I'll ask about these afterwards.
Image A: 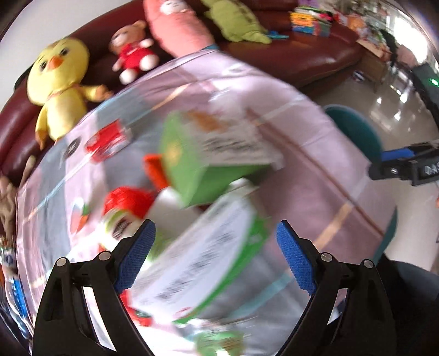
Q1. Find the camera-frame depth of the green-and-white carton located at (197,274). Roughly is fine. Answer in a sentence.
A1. The depth is 12 cm.

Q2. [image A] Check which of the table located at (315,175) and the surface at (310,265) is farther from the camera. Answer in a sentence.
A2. My answer is the table located at (315,175).

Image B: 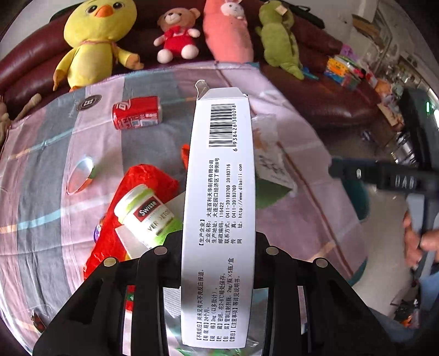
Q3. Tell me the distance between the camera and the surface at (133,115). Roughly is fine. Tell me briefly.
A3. Around 27 cm.

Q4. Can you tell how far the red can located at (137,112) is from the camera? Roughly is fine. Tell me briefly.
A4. Depth: 27 cm.

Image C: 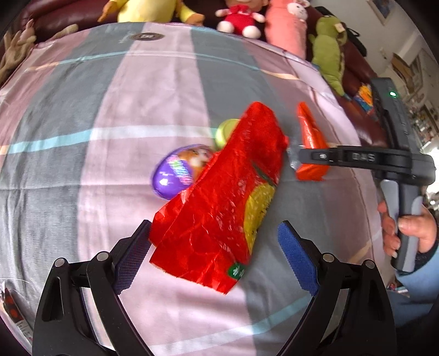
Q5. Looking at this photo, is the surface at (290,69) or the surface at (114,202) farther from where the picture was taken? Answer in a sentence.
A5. That's the surface at (290,69).

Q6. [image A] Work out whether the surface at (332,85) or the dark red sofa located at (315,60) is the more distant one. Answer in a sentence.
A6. The surface at (332,85) is more distant.

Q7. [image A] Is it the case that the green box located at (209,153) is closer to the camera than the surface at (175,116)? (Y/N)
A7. Y

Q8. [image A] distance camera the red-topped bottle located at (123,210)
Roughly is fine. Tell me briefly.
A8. 18 cm.

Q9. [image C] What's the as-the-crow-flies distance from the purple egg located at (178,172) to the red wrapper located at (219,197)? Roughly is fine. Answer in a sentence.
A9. That's roughly 4 cm.

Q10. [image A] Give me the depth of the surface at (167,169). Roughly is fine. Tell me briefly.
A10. Close to 19 cm.

